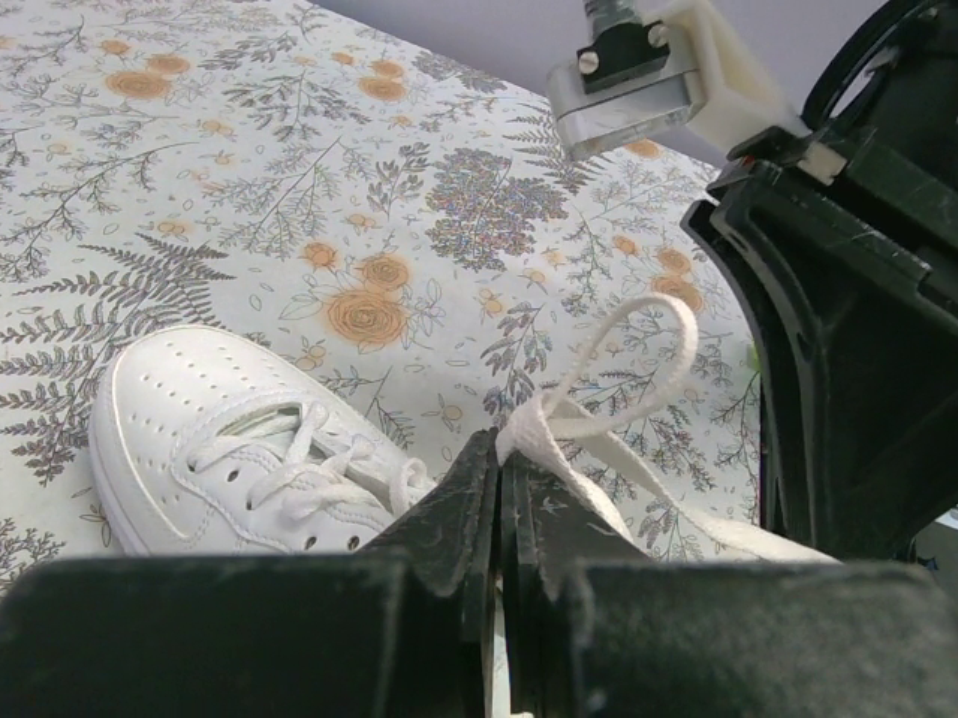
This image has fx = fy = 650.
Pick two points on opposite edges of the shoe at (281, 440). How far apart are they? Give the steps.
True span ≈ 10.4 cm
Edges: (90, 440), (389, 440)
Span in the image = 389 - 90 = 299 px
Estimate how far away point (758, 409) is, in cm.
39.2
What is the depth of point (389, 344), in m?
0.347
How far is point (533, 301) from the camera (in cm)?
40.4
